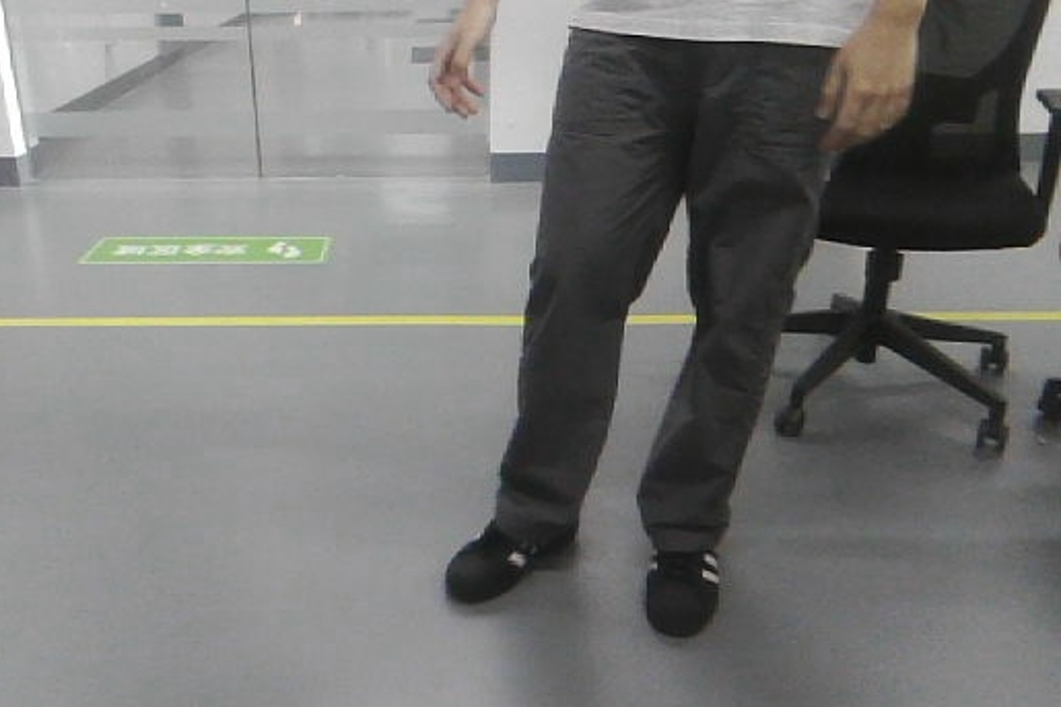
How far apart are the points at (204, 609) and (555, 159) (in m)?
0.846
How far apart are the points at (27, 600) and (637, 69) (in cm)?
119.9
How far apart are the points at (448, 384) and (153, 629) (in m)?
0.975
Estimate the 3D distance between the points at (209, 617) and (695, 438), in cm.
77.3
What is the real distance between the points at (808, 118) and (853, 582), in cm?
72.0
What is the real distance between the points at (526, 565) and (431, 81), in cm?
73.9
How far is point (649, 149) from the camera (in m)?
1.340
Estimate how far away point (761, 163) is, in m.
1.286
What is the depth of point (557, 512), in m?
1.537
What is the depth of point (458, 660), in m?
1.438
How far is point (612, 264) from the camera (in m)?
1.371
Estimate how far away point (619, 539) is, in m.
1.710
